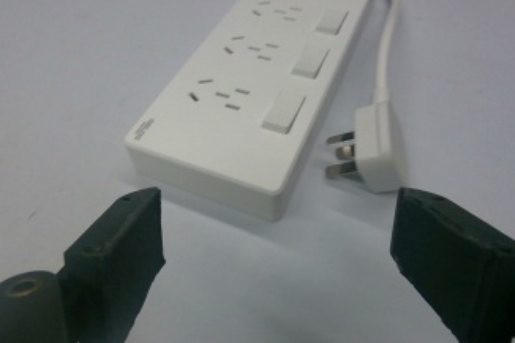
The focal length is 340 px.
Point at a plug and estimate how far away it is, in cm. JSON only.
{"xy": [375, 157], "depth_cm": 14.8}
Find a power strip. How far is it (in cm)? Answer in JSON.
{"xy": [217, 138], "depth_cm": 17.0}
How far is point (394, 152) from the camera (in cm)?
14.9
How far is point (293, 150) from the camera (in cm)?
16.2
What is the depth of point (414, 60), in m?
0.232
